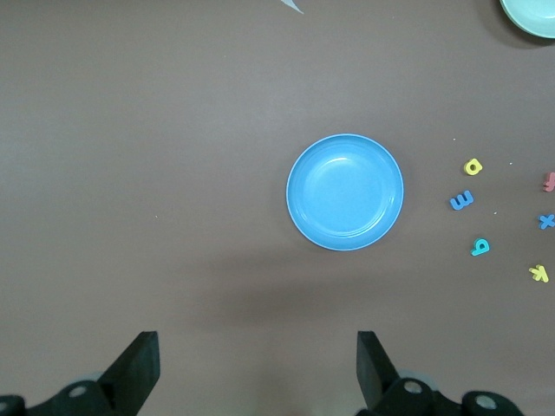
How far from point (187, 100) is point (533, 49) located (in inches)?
22.87

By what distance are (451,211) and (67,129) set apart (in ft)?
2.263

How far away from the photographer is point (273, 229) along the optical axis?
599mm

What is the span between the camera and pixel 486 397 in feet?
0.317

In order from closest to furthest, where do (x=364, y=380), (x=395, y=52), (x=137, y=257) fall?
(x=364, y=380) < (x=395, y=52) < (x=137, y=257)

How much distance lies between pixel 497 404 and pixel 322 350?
0.572 meters

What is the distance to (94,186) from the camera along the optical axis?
0.596m

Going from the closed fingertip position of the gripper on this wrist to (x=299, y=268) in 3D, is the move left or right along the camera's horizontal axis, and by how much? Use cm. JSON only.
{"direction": "right", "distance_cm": 4.5}

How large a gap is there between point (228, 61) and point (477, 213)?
19.91 inches

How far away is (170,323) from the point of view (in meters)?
0.627

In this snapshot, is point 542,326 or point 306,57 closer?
point 306,57

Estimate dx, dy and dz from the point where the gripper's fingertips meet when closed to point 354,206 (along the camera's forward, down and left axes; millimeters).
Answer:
(419, -71, -139)

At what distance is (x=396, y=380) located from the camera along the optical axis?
113 millimetres

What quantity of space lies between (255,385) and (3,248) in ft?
1.750

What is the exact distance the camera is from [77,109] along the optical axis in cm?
57.9

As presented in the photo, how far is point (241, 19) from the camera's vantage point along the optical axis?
1.816 feet

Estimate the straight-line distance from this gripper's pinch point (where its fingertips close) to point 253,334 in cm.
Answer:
49.2

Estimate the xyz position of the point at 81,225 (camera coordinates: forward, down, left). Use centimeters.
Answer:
(60.6, 2.5, 36.2)

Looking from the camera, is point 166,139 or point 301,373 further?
point 301,373

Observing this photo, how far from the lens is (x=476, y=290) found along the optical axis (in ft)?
1.990

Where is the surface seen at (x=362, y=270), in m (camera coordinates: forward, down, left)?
(0.605, 0.106, -0.149)

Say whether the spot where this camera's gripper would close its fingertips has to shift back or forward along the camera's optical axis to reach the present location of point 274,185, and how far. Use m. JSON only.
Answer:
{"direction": "forward", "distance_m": 0.425}

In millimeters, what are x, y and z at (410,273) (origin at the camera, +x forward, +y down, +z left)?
(604, 111, -235)

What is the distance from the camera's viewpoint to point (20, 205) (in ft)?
1.981

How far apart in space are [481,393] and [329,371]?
58.6cm

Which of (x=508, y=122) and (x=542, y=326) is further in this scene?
(x=542, y=326)

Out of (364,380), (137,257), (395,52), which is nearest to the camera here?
(364,380)
